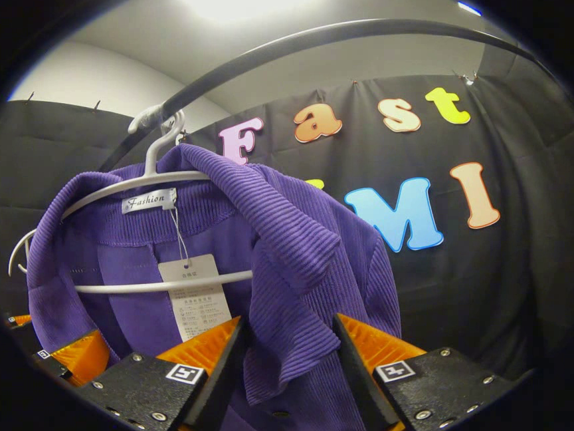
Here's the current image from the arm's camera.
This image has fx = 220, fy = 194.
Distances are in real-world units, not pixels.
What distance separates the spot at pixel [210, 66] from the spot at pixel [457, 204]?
approximately 239.0 cm
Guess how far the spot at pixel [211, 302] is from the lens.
approximately 15.5 cm
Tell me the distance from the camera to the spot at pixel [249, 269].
approximately 16.0 cm
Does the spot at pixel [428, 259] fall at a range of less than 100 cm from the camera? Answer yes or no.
yes
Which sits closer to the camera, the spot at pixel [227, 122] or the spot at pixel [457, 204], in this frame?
the spot at pixel [457, 204]
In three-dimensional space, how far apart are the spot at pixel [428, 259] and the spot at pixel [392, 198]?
approximately 30.4 cm
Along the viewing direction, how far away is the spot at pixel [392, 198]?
approximately 75.0 cm
